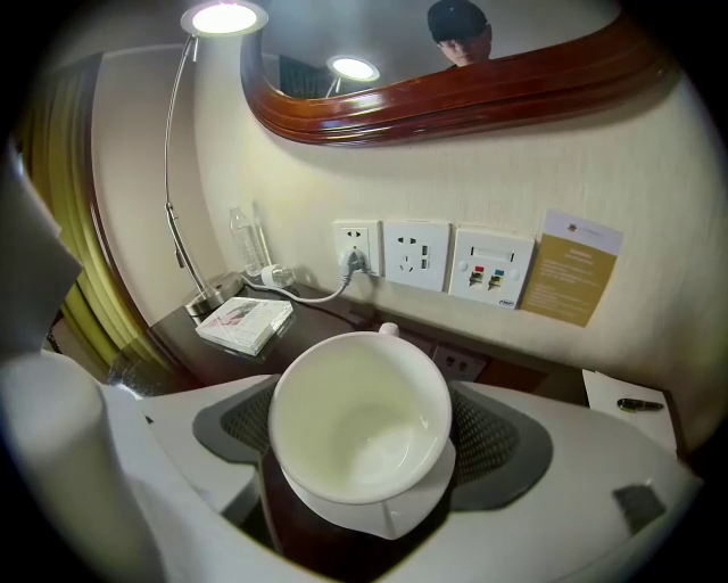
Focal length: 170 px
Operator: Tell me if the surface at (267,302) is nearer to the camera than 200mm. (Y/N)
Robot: N.
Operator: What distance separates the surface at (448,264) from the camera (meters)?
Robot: 0.200m.
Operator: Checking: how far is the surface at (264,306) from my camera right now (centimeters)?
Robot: 29.8cm.
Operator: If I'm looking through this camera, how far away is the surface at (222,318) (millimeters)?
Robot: 275mm.
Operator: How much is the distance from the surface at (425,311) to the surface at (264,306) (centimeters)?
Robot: 28.9cm.
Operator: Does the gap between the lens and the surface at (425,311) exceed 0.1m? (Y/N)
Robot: Y.
